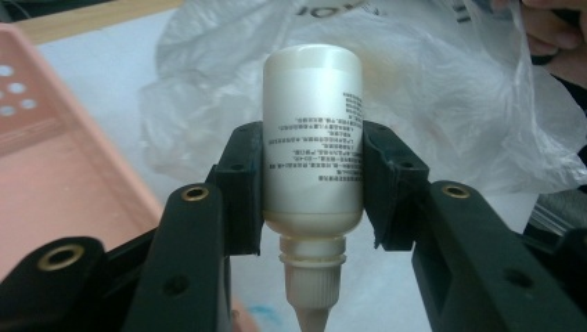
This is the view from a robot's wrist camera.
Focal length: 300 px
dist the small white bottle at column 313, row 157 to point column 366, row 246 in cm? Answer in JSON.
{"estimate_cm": 17.0}

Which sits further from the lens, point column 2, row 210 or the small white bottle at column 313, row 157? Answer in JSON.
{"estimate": "point column 2, row 210"}

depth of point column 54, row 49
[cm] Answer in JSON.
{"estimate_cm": 33.1}

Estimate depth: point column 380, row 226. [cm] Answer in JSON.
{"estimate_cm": 8.5}

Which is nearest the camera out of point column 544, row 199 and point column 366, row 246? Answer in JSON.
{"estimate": "point column 366, row 246"}

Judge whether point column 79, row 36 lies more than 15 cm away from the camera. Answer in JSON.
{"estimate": true}

